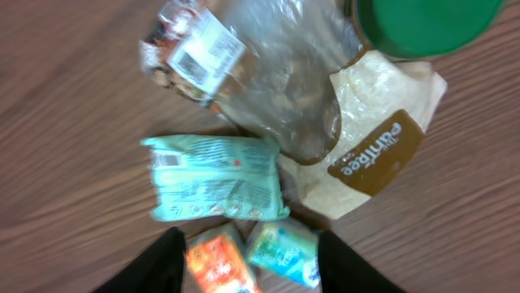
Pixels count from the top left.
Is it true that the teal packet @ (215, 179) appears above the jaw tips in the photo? Yes.
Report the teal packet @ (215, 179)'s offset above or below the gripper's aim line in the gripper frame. Move the gripper 4.7 cm down.
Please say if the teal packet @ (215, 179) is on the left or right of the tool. My answer: left.
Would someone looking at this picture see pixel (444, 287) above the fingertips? No.
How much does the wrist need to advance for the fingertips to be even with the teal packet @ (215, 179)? It's 11.8 cm.
